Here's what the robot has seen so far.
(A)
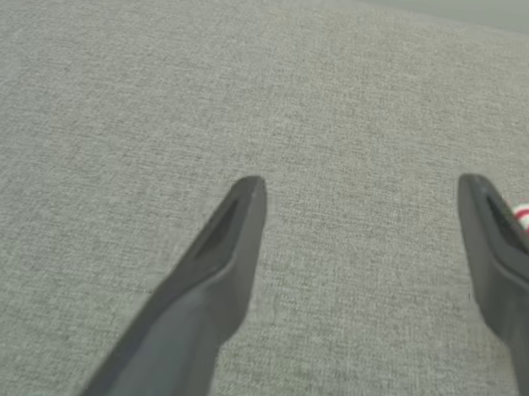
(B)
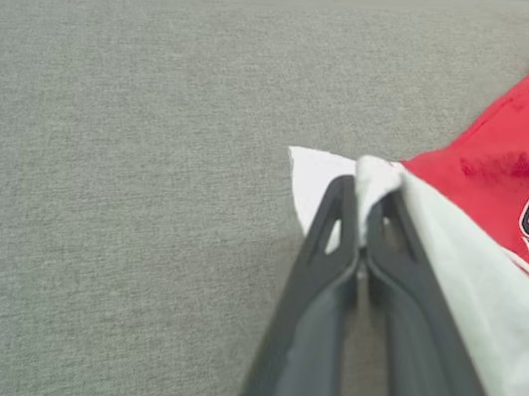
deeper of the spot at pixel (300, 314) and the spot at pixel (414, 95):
the spot at pixel (414, 95)
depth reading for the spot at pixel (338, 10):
410 mm
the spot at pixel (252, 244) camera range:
251 mm
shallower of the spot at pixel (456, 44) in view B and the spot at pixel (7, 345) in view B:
the spot at pixel (7, 345) in view B
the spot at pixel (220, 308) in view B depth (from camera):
232 mm
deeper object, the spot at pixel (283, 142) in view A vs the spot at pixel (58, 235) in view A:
the spot at pixel (283, 142) in view A
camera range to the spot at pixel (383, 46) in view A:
298 mm
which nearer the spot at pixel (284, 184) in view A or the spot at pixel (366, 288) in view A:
the spot at pixel (366, 288) in view A
